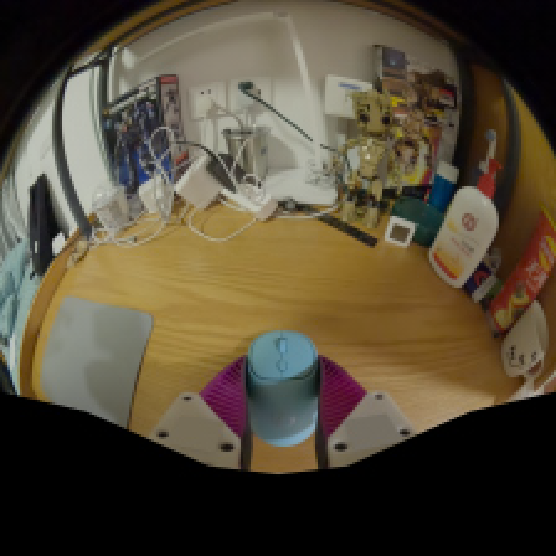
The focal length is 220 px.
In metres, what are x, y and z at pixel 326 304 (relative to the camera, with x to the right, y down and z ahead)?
(0.055, 0.030, 0.244)

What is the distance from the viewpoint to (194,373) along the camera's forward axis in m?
0.191

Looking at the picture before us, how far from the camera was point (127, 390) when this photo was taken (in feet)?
0.550

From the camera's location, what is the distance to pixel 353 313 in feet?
0.766

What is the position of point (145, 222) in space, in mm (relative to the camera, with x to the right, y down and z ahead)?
(-275, -114, 377)

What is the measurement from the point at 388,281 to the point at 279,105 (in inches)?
15.46

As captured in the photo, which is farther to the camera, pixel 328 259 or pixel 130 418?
pixel 328 259

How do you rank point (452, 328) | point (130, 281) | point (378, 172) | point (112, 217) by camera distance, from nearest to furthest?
point (452, 328), point (130, 281), point (378, 172), point (112, 217)

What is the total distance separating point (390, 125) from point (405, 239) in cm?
20.2

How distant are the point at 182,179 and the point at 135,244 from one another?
5.65 inches

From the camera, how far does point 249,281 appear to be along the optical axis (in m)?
0.268

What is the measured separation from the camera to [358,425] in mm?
71

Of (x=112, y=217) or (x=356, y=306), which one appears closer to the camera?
(x=356, y=306)

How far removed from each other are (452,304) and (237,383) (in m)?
0.297

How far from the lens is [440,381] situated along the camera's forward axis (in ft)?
0.547

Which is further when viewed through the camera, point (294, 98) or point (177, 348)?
point (294, 98)

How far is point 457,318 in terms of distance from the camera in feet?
0.703

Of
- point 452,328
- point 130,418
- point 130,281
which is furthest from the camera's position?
point 130,281

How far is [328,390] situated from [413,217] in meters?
0.329

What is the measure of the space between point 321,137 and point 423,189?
0.250 metres

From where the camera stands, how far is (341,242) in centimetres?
31.4

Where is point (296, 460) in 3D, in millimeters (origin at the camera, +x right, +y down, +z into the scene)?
(16, 158, 135)

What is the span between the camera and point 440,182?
29.6cm
